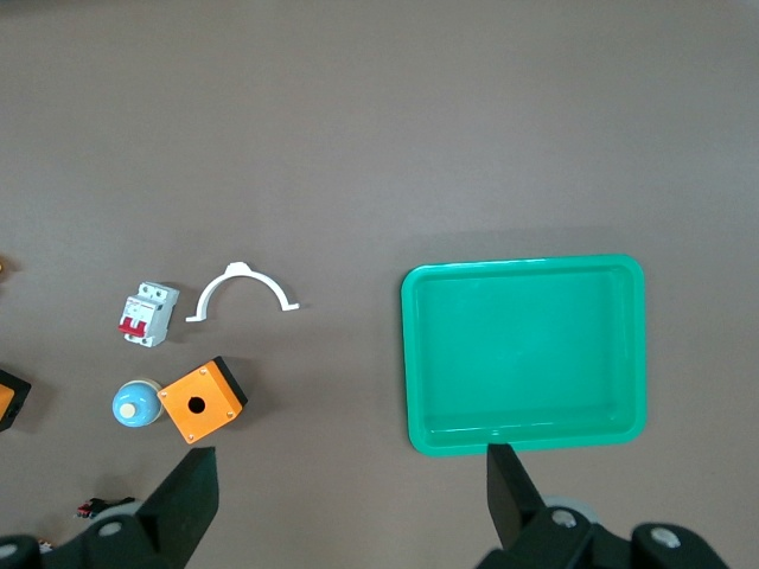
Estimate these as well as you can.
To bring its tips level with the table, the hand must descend 18.8 in.
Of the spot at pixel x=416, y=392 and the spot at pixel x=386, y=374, the spot at pixel x=416, y=392 is higher.
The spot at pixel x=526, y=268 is 0.7 in above the table.
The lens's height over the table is 25.1 in.
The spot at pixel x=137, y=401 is 1.6 in above the table.
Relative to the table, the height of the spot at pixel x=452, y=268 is 0.9 in.
